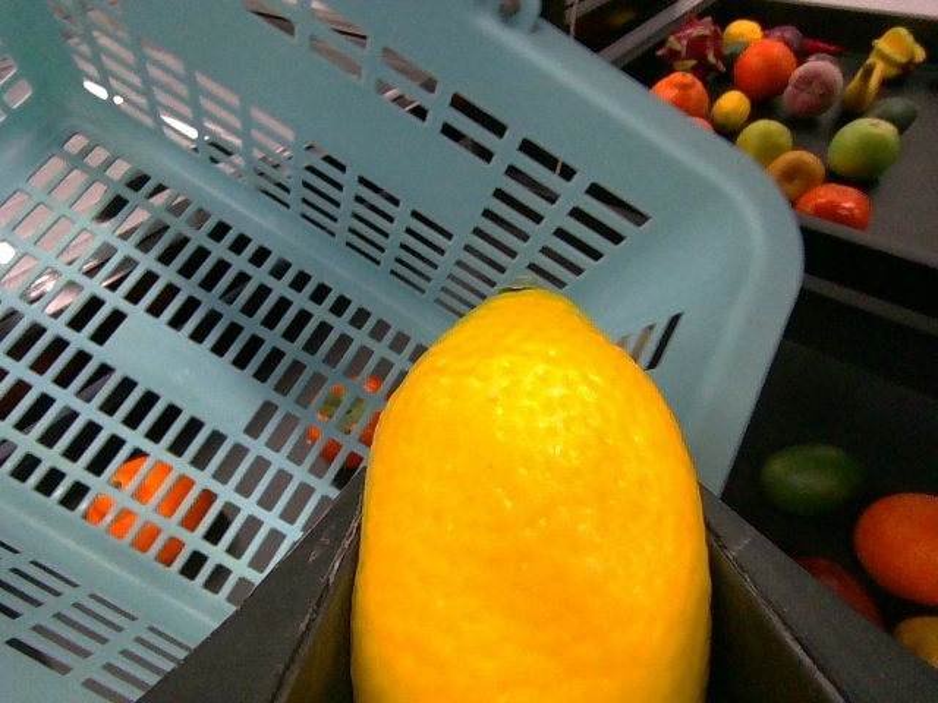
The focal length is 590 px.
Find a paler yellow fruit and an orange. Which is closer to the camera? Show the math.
Paler yellow fruit: at (532, 557), depth ≈ 6.5 cm
Orange: at (897, 530), depth ≈ 42.6 cm
Compare the depths: 6.5 < 42.6
Closer: paler yellow fruit
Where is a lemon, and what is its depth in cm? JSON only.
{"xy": [730, 110], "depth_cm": 95.3}
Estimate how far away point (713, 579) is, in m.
0.076
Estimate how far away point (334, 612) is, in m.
0.067
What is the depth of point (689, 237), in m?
0.213
